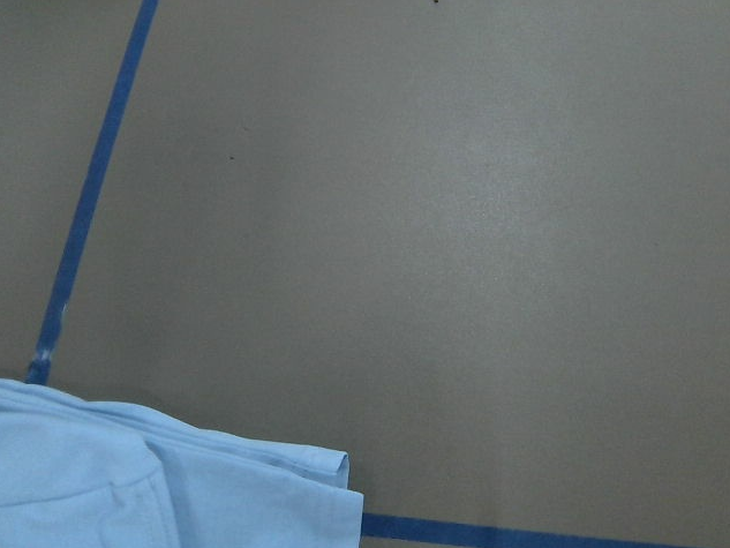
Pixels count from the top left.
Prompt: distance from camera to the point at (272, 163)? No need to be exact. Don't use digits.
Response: Thirty-one centimetres

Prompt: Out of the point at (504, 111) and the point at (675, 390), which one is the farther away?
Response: The point at (504, 111)

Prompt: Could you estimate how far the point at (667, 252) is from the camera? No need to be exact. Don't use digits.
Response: Thirty-one centimetres

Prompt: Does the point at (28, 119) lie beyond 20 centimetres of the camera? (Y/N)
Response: Y

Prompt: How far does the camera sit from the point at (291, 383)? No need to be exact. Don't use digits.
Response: Twenty-seven centimetres

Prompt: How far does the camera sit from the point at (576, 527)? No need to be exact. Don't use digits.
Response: Twenty-six centimetres

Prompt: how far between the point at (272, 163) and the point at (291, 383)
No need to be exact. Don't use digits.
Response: Thirteen centimetres

